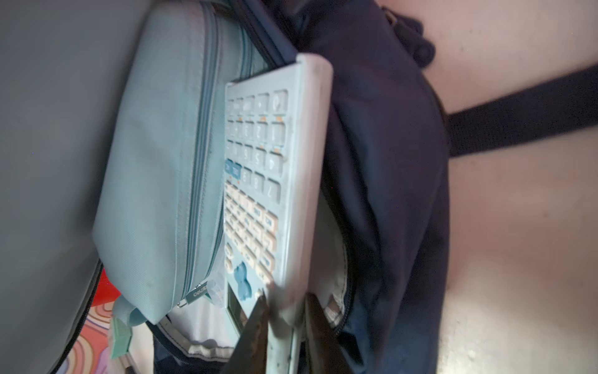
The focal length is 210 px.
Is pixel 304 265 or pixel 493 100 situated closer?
pixel 304 265

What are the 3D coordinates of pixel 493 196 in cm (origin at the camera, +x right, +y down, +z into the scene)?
(10.6, 0.5, 11.0)

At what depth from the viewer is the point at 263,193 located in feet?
0.295

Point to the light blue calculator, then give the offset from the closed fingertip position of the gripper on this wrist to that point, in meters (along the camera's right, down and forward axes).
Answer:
(275, 162), offset (-0.007, -0.059, -0.015)

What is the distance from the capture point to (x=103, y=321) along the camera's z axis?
0.578m

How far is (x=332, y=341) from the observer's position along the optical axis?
6.6 centimetres

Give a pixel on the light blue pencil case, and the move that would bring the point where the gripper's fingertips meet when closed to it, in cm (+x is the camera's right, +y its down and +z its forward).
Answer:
[162, 162], offset (-8.3, -6.5, 3.9)

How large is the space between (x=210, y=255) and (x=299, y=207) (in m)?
0.129

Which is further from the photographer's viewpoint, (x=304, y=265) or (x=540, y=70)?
(x=540, y=70)

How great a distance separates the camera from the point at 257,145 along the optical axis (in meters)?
0.093

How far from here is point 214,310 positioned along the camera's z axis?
223mm

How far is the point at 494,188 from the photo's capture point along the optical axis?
0.361 ft

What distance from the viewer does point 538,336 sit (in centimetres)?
9.7

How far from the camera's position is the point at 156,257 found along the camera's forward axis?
0.149 metres

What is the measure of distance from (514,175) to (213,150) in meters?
0.167

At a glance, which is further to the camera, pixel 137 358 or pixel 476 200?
pixel 137 358

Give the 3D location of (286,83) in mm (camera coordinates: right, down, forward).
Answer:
(-2, -33, 72)

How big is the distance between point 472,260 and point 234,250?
13.3 centimetres
